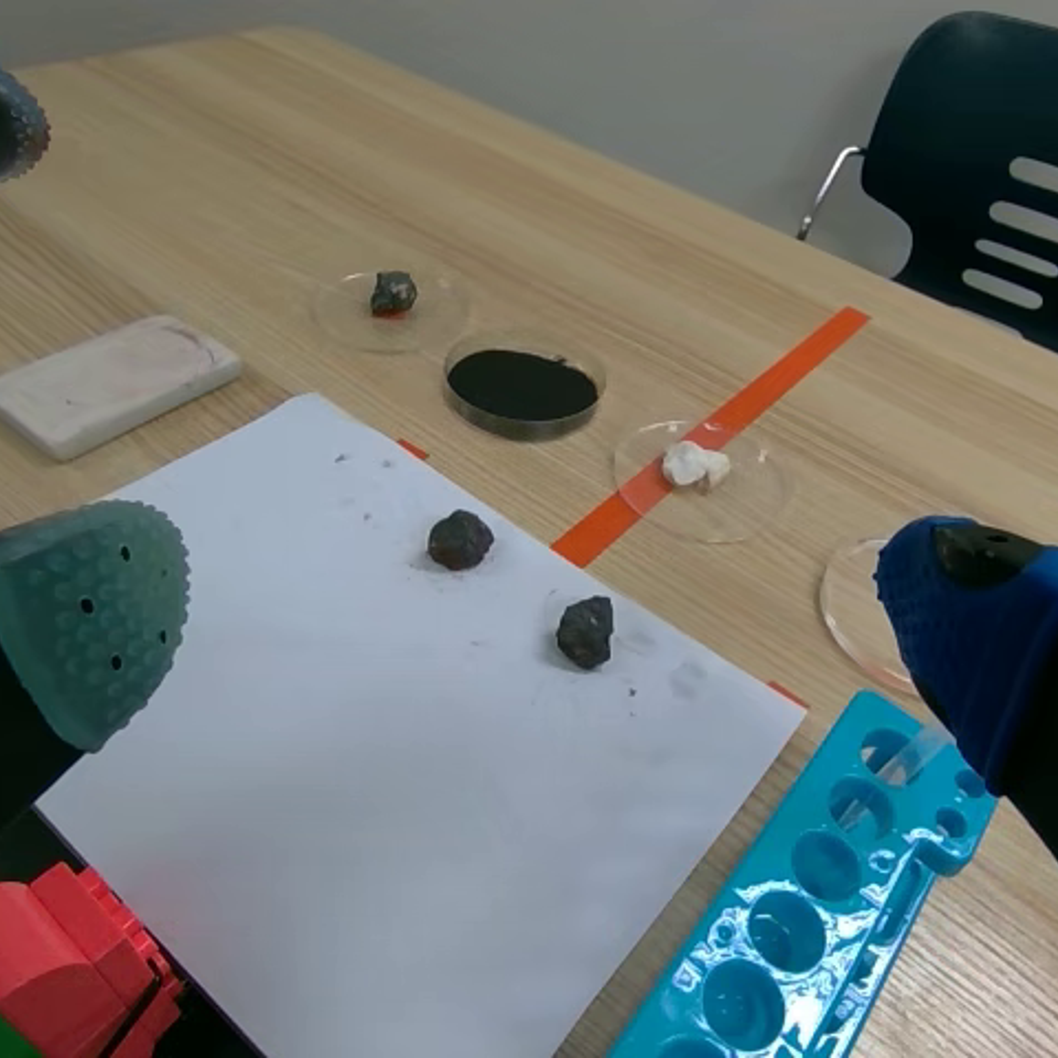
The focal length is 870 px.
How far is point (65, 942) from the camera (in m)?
0.224
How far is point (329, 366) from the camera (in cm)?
47.7
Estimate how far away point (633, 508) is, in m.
0.429
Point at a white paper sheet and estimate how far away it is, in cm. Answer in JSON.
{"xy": [404, 832], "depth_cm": 29.6}
